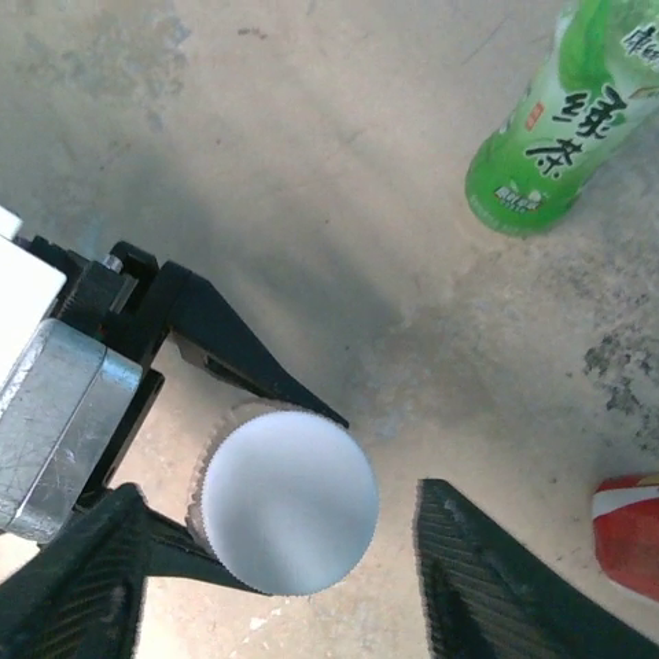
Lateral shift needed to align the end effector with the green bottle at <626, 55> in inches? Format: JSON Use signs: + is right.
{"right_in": 5.2}

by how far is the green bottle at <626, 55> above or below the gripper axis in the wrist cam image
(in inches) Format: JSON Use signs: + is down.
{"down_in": -2.8}

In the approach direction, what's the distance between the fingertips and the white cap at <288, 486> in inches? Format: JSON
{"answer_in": 0.6}

